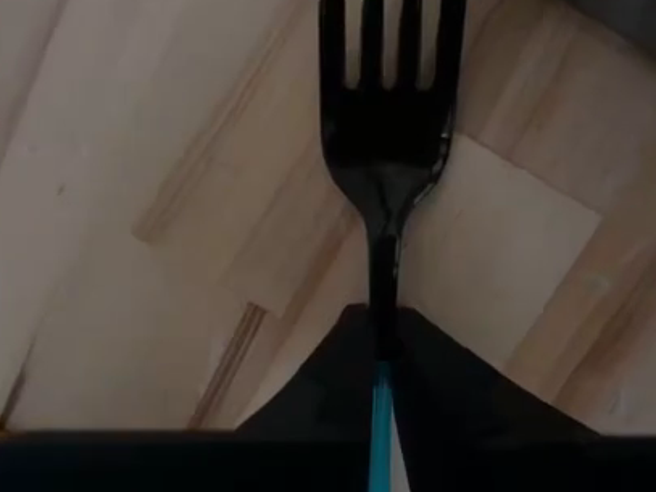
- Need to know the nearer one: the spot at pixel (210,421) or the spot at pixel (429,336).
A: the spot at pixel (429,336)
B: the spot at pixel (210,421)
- A
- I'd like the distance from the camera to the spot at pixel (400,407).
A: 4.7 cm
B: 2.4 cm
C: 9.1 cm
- C
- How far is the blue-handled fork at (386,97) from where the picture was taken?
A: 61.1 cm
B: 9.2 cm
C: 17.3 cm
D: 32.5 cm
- B
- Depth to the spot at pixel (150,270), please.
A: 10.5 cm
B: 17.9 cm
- A
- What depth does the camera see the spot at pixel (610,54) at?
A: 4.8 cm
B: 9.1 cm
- B
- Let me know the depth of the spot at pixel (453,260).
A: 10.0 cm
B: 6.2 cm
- A
